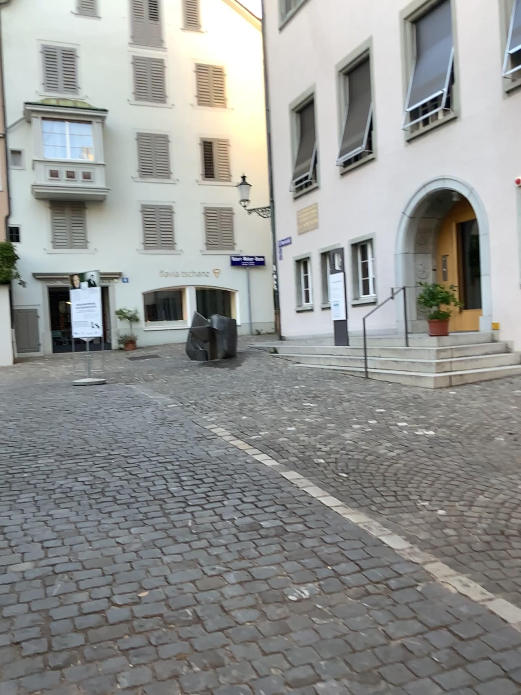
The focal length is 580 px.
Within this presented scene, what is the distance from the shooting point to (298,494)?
14.2 ft

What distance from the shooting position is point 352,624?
2.57 meters

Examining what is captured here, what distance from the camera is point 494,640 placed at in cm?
245

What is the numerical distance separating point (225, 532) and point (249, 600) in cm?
82

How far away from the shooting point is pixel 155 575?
3.00 m

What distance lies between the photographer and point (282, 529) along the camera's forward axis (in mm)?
3621

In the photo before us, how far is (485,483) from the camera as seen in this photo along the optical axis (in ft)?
14.2

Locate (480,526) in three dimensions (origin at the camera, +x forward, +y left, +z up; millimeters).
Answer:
(3631, -1391, -1175)

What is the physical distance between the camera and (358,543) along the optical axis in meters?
3.43

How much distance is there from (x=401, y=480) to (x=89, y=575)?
8.13ft

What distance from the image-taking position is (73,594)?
2.82 metres

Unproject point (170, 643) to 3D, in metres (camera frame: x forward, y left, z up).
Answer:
(2.41, 0.37, -1.27)

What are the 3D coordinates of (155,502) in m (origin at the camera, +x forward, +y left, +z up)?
(4.09, 0.74, -1.15)

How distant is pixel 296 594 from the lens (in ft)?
9.25
